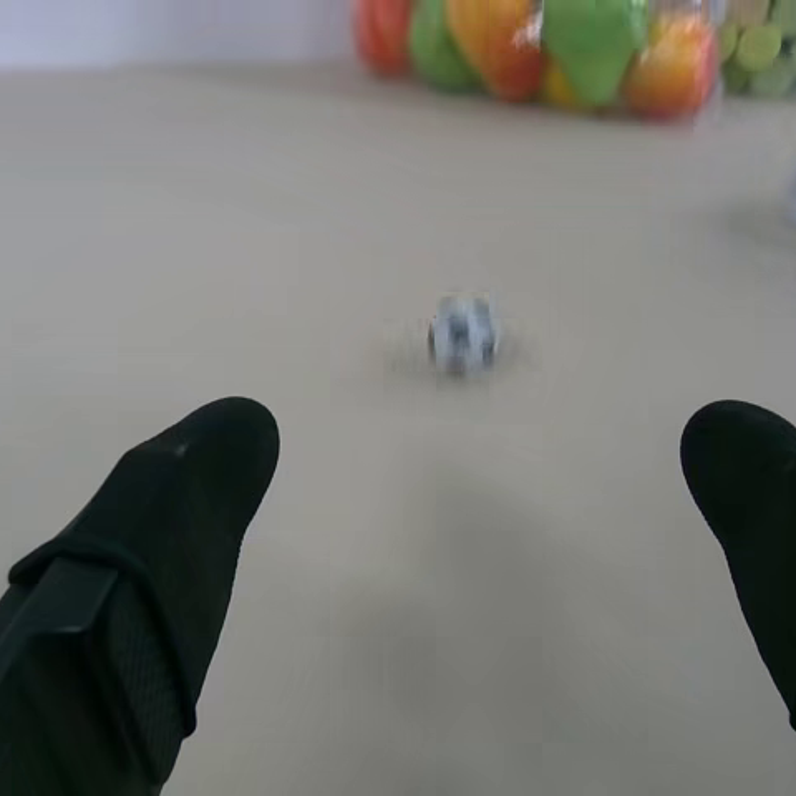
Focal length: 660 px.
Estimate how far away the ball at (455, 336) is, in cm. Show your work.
Real span ≈ 2.3 cm
Endpoints: (428, 336), (496, 336)
Span in pixels = 496 - 428 = 68 px
Distance from the camera = focal length × real span / span in pixels = 660 × 2.3 / 68 = 22.3 cm
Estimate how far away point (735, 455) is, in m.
0.092
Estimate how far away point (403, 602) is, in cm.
12.6
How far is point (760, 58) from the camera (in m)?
0.569
